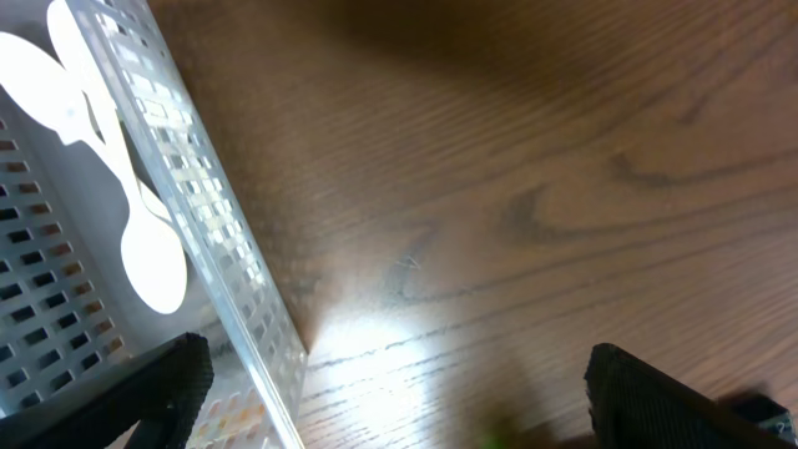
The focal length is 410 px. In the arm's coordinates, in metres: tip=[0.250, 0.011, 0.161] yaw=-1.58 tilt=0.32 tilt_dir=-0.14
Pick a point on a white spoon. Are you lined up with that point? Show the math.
White spoon: pixel (38, 82)
Going straight down, the gripper lands at: (385, 246)
Offset right in the picture ≈ -0.200 m
Offset up in the picture ≈ 0.098 m
Picture right, in the arm's axes = (cos(yaw), sin(yaw)) = (cos(-1.58), sin(-1.58)) = (-0.009, -1.000)
Picture up, in the arm's axes = (-sin(yaw), cos(yaw)) = (1.000, -0.009)
Move = offset right × picture right + offset up × picture up = -0.200 × (-0.009, -1.000) + 0.098 × (1.000, -0.009) = (0.100, 0.199) m
Goal = tip + move = (0.250, 0.011) + (0.100, 0.199) = (0.350, 0.210) m
Distance to move = √(0.100² + 0.199²) = 0.223 m
Lined up (within 0.02 m)? 0.223 ≥ 0.02, so no
